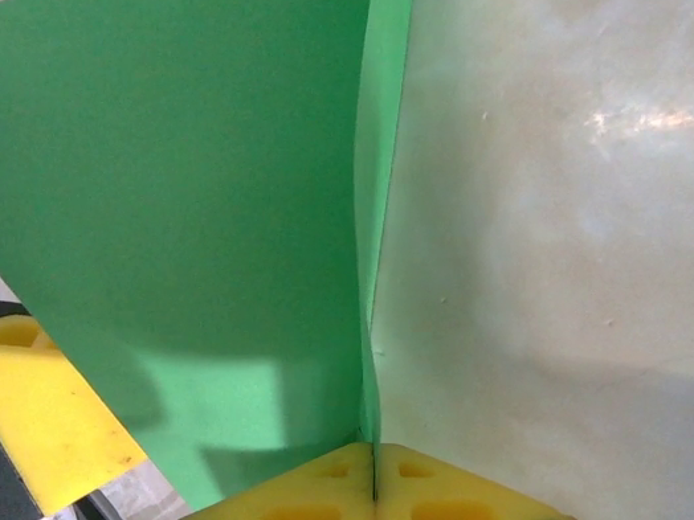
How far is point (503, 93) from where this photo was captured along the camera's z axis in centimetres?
7.5

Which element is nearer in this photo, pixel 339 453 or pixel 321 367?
pixel 339 453

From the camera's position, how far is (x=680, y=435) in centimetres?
6.8

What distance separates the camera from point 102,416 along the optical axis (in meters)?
0.137

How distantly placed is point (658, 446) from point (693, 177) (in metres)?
0.038

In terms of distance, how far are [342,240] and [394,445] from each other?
39 mm

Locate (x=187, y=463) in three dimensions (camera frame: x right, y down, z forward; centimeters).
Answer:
(-3.7, 4.7, 12.0)

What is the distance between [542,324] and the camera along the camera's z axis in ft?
0.260

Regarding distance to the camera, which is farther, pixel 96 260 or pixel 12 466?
pixel 12 466

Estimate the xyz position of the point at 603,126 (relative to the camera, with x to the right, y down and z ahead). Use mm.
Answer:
(33, -17, 66)

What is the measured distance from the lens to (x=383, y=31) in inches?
3.39

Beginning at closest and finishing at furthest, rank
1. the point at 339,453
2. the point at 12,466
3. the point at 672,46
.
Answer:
the point at 672,46 < the point at 339,453 < the point at 12,466

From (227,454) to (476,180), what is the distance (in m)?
0.081

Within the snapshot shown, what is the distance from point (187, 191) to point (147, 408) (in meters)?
0.051

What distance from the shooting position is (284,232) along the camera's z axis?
10.4 cm

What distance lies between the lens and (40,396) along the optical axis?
0.132m

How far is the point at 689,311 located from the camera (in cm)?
6.3

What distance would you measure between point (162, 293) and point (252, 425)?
0.113 ft

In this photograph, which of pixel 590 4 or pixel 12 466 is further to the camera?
pixel 12 466

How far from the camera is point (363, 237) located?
0.099 metres

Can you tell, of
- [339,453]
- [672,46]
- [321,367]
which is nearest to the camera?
[672,46]

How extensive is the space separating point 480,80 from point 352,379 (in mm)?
63

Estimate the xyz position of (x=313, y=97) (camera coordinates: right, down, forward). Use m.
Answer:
(-0.006, -0.030, 0.098)
